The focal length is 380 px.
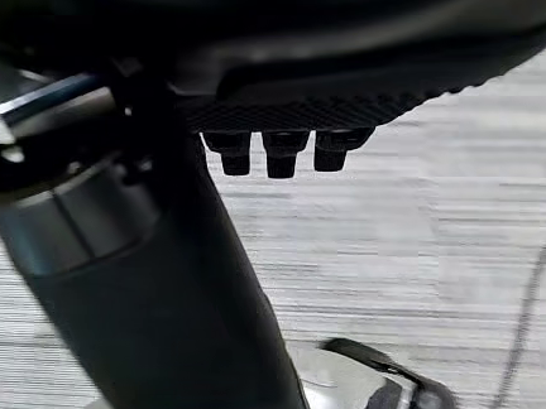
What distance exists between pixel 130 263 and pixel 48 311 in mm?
18

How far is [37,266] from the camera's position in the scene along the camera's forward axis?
0.057 m

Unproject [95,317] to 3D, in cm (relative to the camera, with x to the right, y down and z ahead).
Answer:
(-3.1, 1.9, 6.3)

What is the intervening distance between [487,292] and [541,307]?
0.083m

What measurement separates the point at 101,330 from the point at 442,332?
2.103 feet

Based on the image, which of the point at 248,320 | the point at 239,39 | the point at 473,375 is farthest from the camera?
the point at 473,375

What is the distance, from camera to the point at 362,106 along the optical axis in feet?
0.240

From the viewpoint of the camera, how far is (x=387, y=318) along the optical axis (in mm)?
610

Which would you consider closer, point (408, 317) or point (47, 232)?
point (47, 232)

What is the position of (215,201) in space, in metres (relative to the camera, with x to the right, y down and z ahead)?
(-0.011, -0.001, 0.073)

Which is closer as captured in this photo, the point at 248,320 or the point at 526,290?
the point at 248,320

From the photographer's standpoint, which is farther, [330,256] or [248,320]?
[330,256]

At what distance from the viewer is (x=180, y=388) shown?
0.244ft

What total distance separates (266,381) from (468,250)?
0.644 metres

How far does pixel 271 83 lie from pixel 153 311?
0.142 ft

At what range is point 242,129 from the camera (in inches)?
3.11

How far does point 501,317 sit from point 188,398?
0.665m

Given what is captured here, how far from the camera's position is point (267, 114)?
7.3cm

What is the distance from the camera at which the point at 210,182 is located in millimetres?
73

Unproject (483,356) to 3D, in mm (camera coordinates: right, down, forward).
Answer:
(327, 238, 589)

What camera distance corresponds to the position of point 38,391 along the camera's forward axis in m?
0.588

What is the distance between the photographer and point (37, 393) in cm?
58.8

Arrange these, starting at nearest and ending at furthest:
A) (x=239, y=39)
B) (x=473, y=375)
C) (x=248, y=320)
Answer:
(x=239, y=39), (x=248, y=320), (x=473, y=375)
